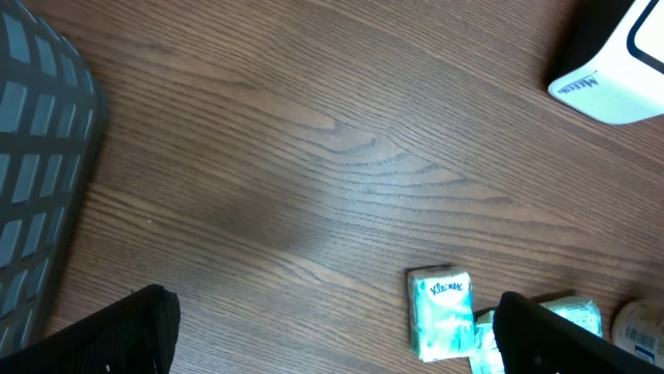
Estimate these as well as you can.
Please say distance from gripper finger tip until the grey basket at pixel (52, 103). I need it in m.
0.193
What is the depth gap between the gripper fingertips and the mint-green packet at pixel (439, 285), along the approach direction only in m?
0.150
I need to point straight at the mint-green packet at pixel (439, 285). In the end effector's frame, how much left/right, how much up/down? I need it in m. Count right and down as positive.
[0.090, 0.127]
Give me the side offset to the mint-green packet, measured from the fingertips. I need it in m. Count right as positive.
0.090
